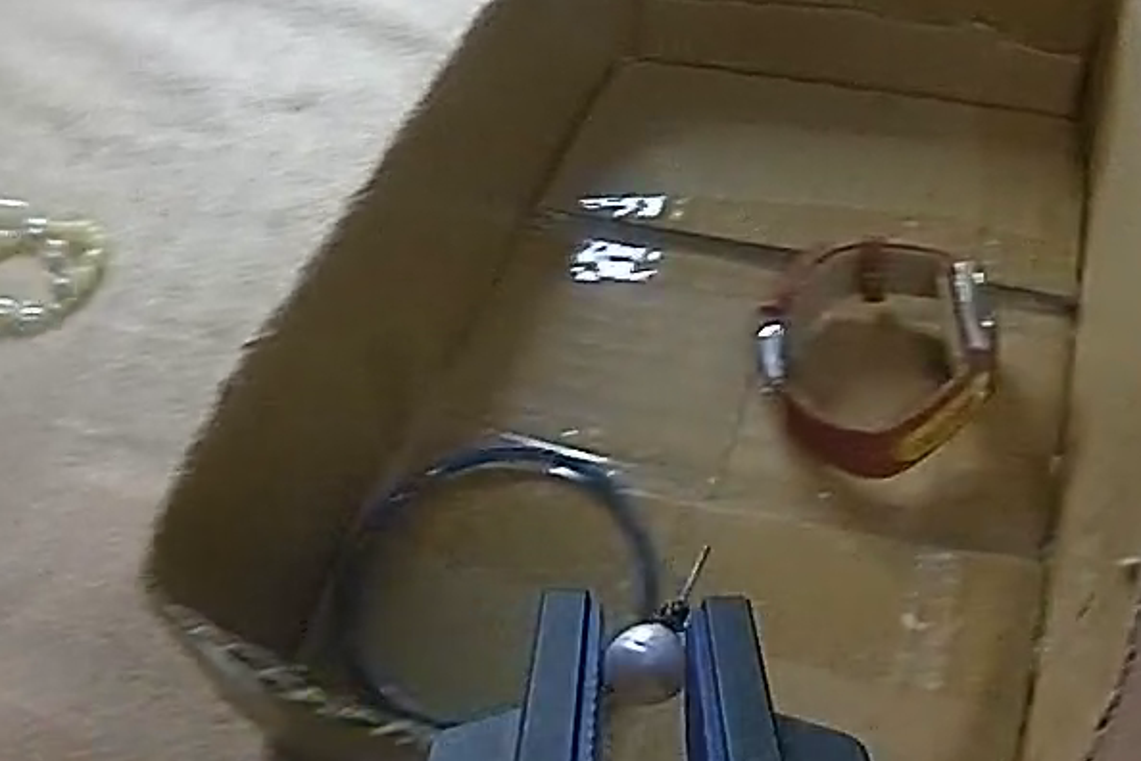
The red strap watch appears at a camera distance of 29.4 cm.
The width of the red strap watch is 5.6 cm.
A straight line from the red strap watch @ x=876, y=273 to the cardboard box @ x=694, y=93 would be 10.6 cm long.
Judging by eye, the cardboard box @ x=694, y=93 is 37.1 cm from the camera.
